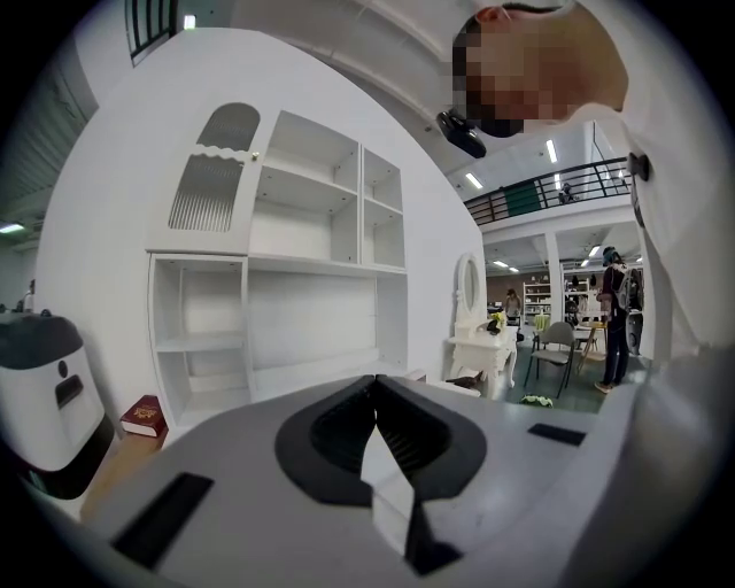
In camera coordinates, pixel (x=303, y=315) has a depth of 79.3 cm.
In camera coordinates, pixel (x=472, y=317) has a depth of 172.7 cm.
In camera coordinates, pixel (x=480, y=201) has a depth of 370.3 cm.
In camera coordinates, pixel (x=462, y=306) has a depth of 156.8 cm.
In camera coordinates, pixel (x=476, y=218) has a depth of 384.0 cm.
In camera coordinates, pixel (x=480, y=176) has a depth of 404.8 cm.
